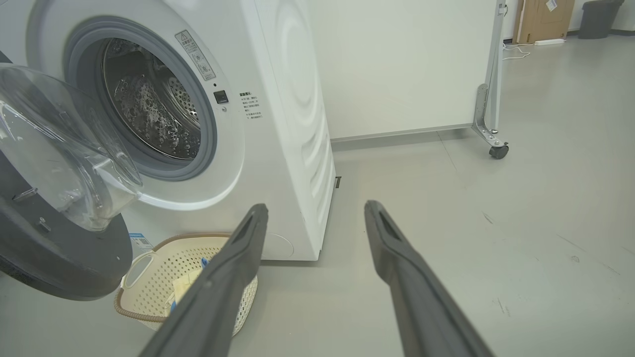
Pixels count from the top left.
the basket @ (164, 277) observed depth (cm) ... 63
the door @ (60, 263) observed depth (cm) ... 26
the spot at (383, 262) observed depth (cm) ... 9
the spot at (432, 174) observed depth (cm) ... 88
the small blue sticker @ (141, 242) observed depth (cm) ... 72
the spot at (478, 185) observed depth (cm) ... 78
